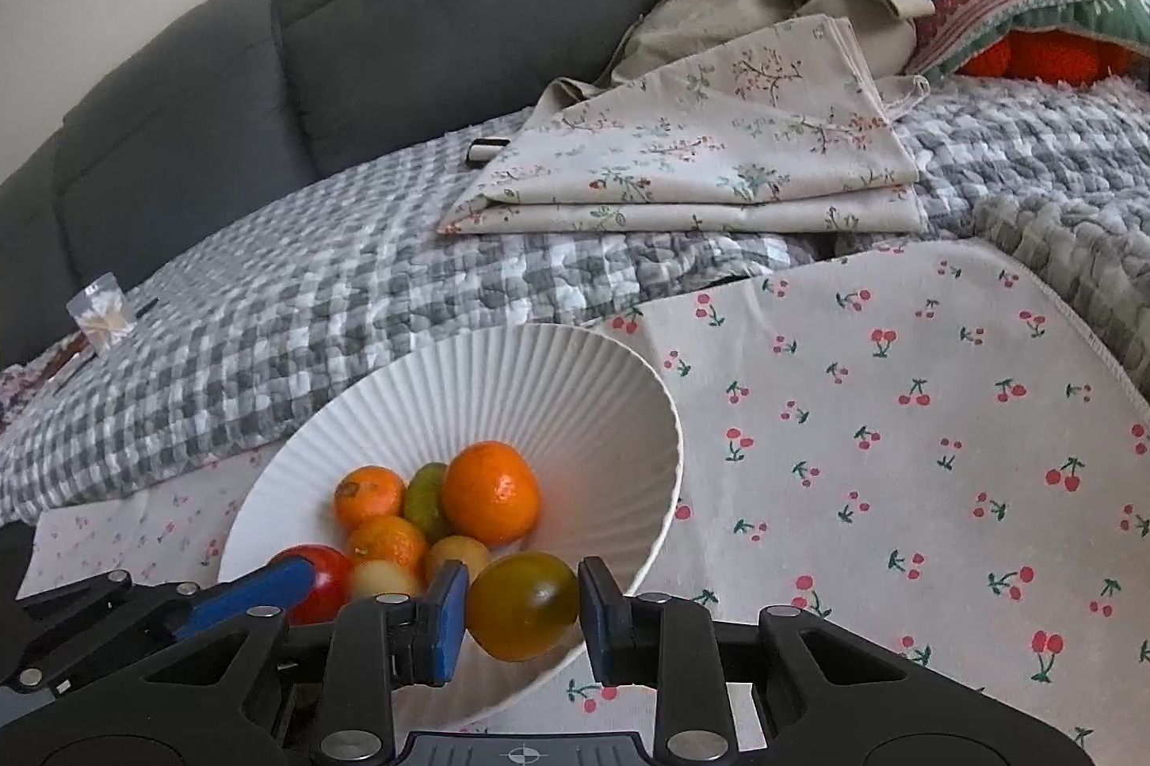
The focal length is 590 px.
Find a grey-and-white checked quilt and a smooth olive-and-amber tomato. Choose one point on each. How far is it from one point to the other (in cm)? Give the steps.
Grey-and-white checked quilt: at (335, 311), depth ≈ 38.1 cm
Smooth olive-and-amber tomato: at (523, 606), depth ≈ 12.8 cm
Gap across the image ≈ 17.5 cm
Depth gap = 38.1 - 12.8 = 25.3 cm
Distance = √(gap across the image² + depth gap²) = √(17.5² + 25.3²) = 30.8 cm
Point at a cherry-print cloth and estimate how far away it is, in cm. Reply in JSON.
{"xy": [882, 454], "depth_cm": 20.5}
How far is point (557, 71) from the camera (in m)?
0.642
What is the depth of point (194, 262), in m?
0.725
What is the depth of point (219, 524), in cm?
34.2
